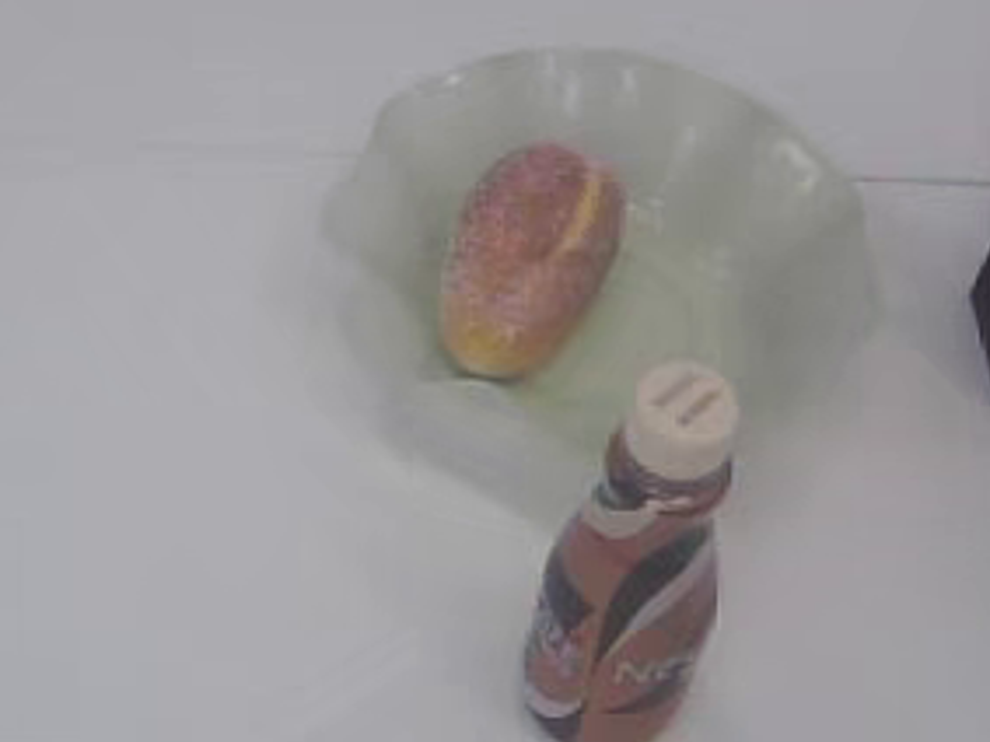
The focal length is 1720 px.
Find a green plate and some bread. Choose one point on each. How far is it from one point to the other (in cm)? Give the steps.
Green plate: pixel (757, 225), depth ≈ 73.0 cm
Bread: pixel (529, 260), depth ≈ 66.0 cm
Gap in the image plane ≈ 10.0 cm
Depth gap = 73.0 - 66.0 = 7.0 cm
Distance = √(gap in the image plane² + depth gap²) = √(10.0² + 7.0²) = 12.2 cm
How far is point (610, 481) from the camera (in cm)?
50.3
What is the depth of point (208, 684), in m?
0.60
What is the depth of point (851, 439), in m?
0.70
